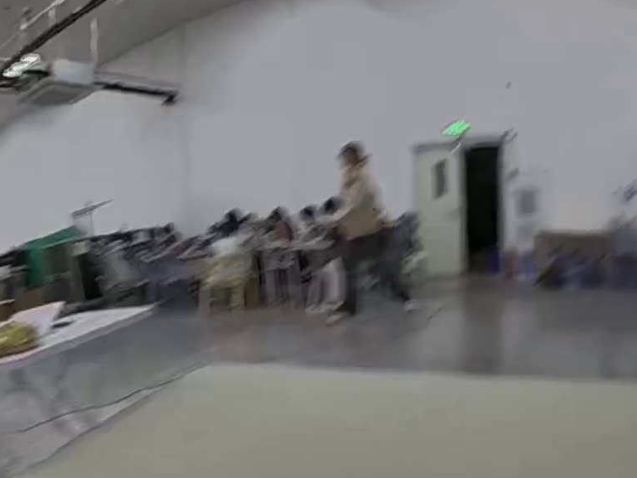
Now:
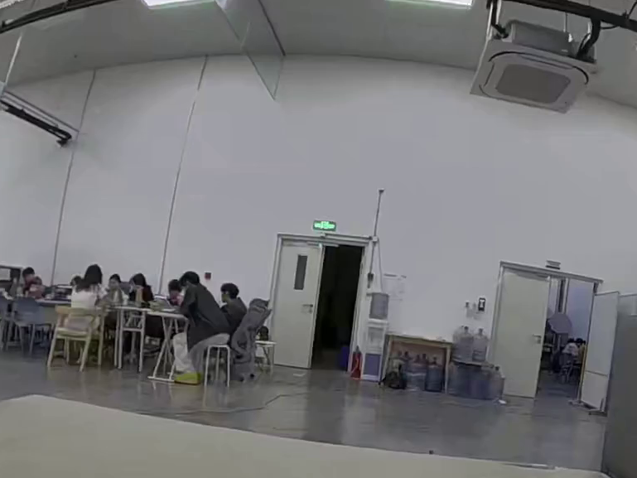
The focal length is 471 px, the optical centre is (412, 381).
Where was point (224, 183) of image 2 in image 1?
[343, 103]
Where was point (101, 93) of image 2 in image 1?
[194, 46]
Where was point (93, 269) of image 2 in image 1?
[230, 215]
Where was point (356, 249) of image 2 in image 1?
[492, 148]
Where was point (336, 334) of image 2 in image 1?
[483, 232]
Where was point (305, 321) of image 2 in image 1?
[451, 227]
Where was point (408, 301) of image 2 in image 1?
[555, 193]
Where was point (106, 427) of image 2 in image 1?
[293, 392]
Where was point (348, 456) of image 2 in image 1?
[549, 394]
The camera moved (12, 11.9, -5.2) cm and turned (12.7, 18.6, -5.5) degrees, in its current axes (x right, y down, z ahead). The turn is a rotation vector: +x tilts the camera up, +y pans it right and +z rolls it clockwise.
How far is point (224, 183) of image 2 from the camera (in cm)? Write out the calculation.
In image 1: (343, 103)
Lens distortion: too large to triangulate
Depth ≈ 693.3 cm
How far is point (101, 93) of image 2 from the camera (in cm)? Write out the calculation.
In image 1: (194, 46)
Lens distortion: too large to triangulate
Depth ≈ 647.2 cm
